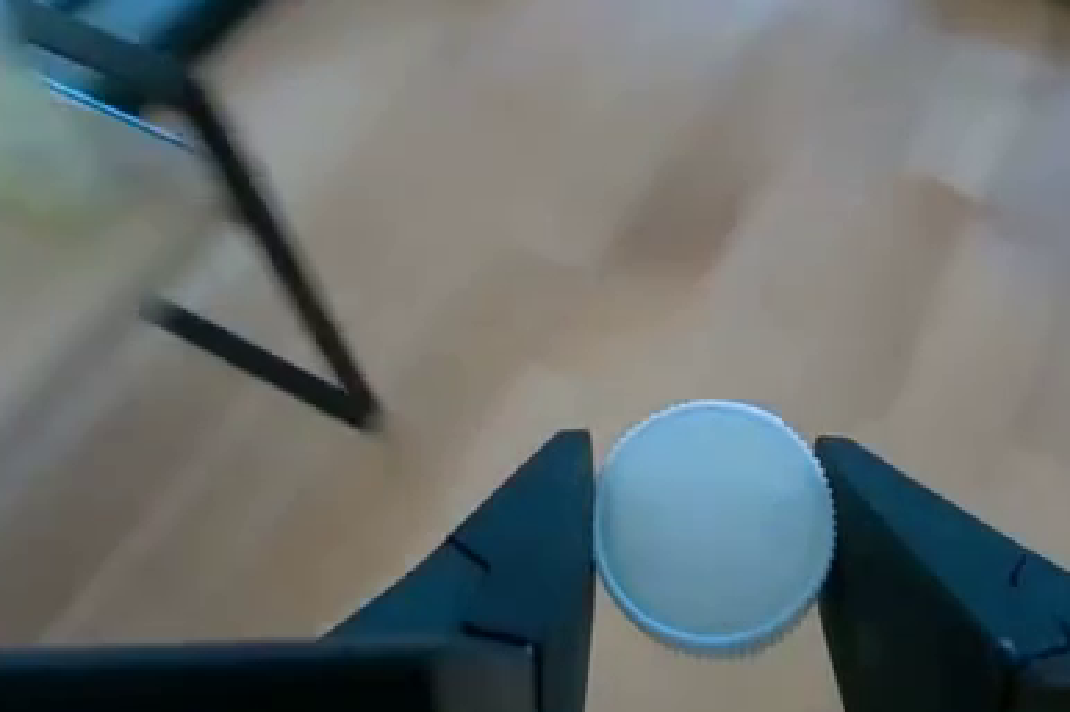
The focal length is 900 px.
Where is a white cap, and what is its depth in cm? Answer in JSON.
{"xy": [716, 513], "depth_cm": 9.8}
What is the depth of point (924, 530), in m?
0.079
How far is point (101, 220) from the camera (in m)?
0.224
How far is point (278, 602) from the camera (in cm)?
32.2
